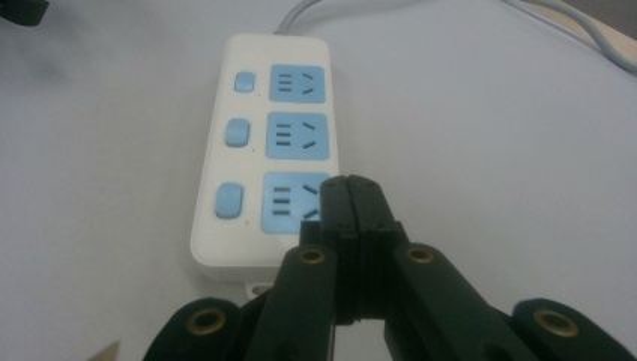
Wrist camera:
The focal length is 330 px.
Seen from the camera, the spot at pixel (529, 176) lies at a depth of 221 mm.
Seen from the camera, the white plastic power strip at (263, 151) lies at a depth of 174 mm.
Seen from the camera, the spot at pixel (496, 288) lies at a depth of 178 mm.
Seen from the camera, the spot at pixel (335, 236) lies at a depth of 83 mm.
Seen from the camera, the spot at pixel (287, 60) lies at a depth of 215 mm.
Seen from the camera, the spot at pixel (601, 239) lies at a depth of 201 mm.
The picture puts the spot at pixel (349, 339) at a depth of 158 mm.
